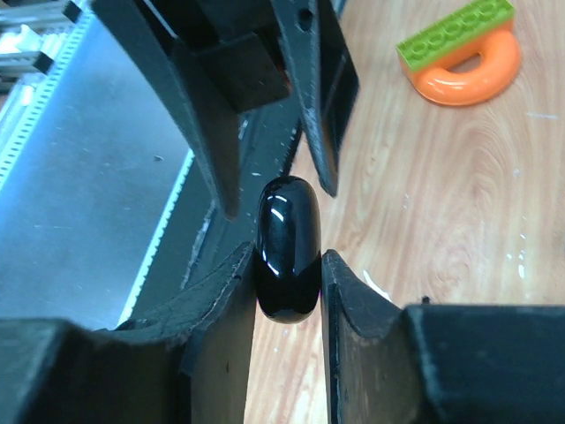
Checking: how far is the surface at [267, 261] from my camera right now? 124 mm or so.
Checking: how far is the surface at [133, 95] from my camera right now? 536 mm or so.
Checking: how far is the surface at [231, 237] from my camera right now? 383 mm or so.
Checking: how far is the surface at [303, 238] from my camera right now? 125 mm or so.
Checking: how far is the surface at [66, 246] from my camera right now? 480 mm or so.
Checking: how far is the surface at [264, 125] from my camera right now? 418 mm or so.
